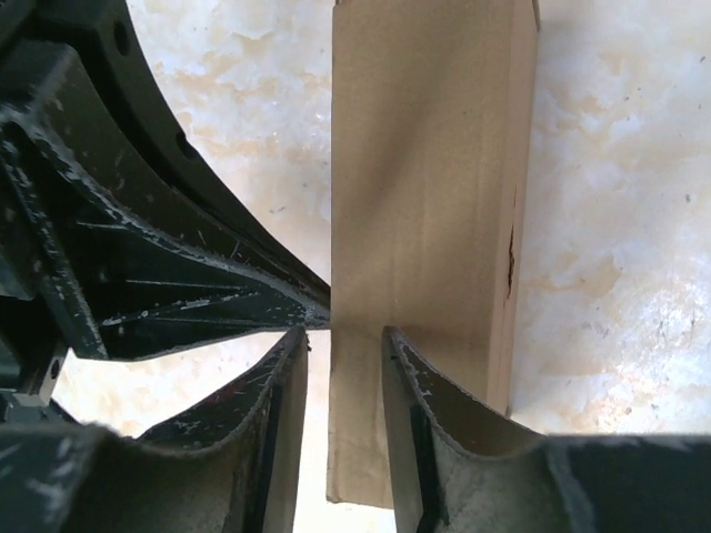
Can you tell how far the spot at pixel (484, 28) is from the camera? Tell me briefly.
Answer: The spot at pixel (484, 28) sits 127mm from the camera.
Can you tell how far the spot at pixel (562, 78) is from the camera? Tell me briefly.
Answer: The spot at pixel (562, 78) sits 208mm from the camera.
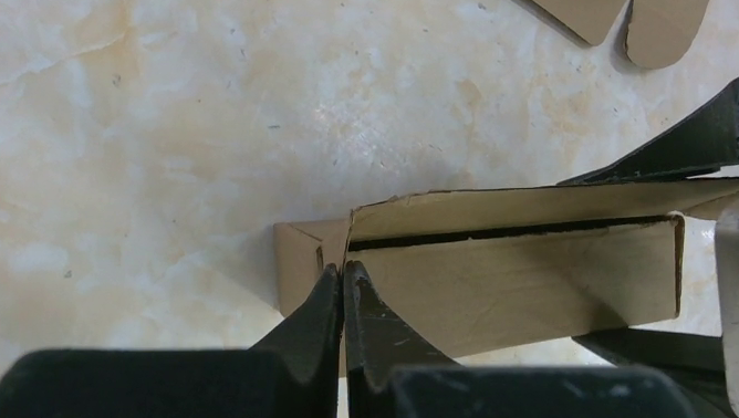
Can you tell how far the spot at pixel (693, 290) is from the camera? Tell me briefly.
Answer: The spot at pixel (693, 290) sits 368mm from the camera.
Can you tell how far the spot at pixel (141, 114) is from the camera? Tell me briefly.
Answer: The spot at pixel (141, 114) sits 241mm from the camera.
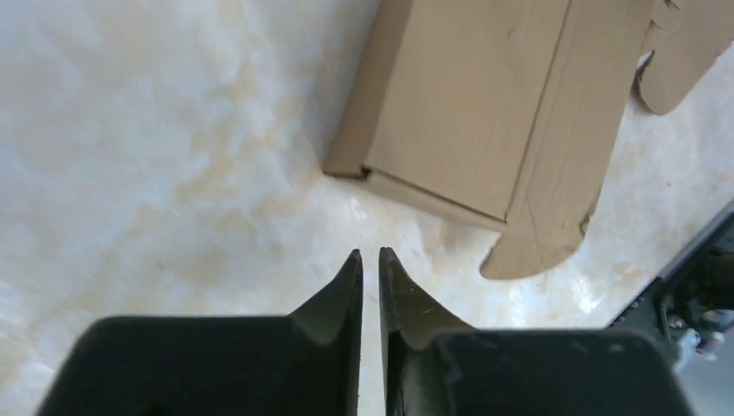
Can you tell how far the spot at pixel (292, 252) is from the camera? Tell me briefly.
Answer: The spot at pixel (292, 252) sits 196mm from the camera.
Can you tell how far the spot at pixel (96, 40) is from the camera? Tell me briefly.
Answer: The spot at pixel (96, 40) sits 147mm from the camera.
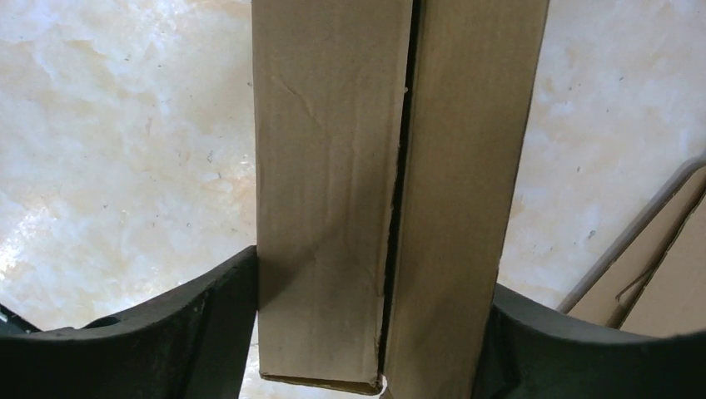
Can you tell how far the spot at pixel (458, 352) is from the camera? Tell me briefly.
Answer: The spot at pixel (458, 352) sits 98mm from the camera.
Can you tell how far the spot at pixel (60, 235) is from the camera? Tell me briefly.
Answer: The spot at pixel (60, 235) sits 229mm from the camera.
